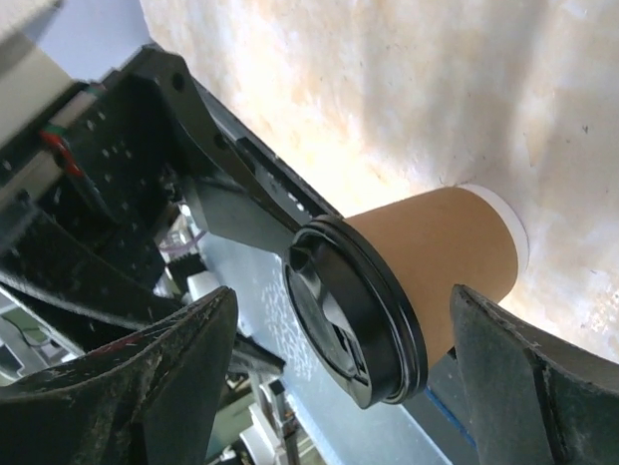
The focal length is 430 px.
Prompt: What's the 3D distance pixel <331, 419> to pixel <596, 236> (millimeters)? Just the number.
Response: 543

Prompt: Would you say pixel <406, 12> or pixel <331, 419> is farther from the camera?
Response: pixel <331, 419>

Prompt: Which one is closer up, pixel <486, 327> or pixel <282, 385>?
Response: pixel <486, 327>

Prompt: Estimate, in the real 3D scene, the distance from pixel <282, 385> to pixel <542, 269>. Report lengths in millimeters. Just the number.
Response: 706

Prompt: how far away is pixel <44, 193> from the camera in this shot
Report lengths in millimeters. Just the number.
Response: 166

Prompt: Say the depth of pixel <542, 269>. Report lengths in millimeters. Just the number.
Response: 198

Prompt: Compute the depth of pixel <596, 236> in camera coordinates. Report lengths in millimeters. Just the number.
Response: 166

